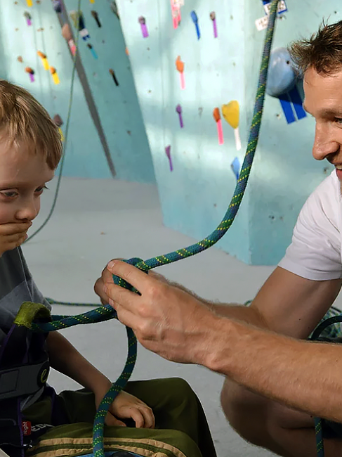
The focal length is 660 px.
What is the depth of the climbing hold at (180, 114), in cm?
367.4
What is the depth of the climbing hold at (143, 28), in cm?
383.6
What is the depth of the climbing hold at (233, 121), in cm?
308.2
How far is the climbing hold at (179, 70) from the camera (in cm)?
355.9
